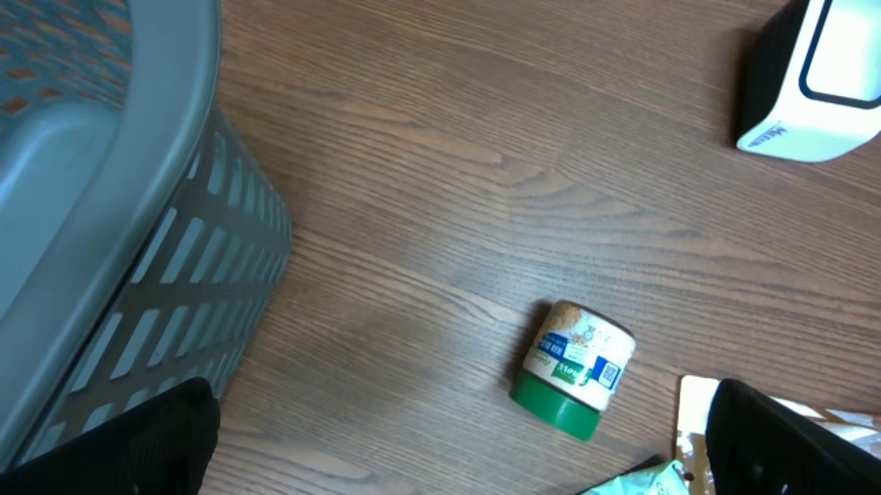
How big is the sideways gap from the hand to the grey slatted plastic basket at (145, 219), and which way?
left: 2.6 in
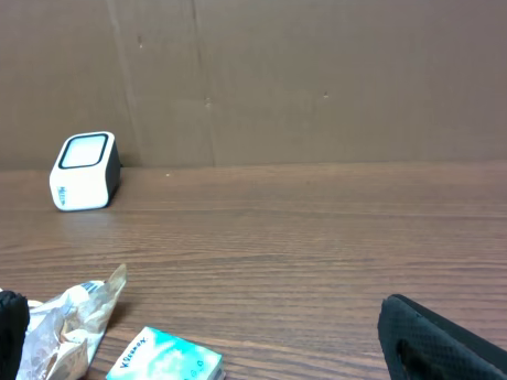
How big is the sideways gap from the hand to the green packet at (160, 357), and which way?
left: 1.5 in
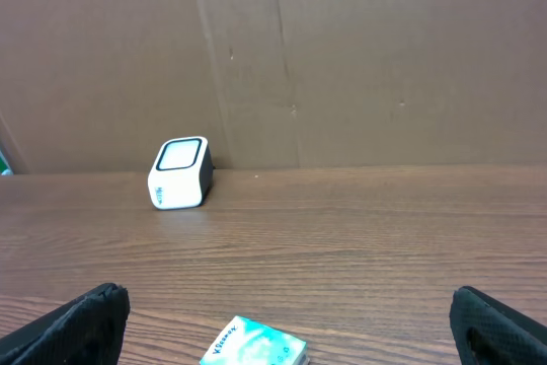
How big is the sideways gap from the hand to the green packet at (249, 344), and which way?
left: 1.5 in
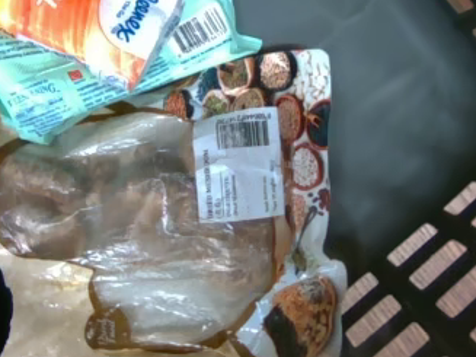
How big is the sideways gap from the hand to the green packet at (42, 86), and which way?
left: 3.6 in
